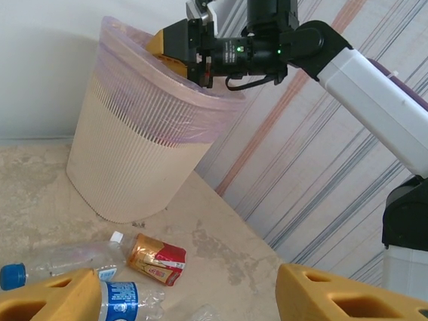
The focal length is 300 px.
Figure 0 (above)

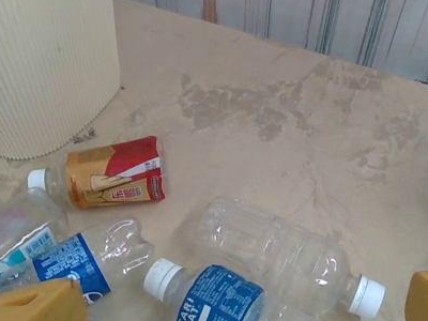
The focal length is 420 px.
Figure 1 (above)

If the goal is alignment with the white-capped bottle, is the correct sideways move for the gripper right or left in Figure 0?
left
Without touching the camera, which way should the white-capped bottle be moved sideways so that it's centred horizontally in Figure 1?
left
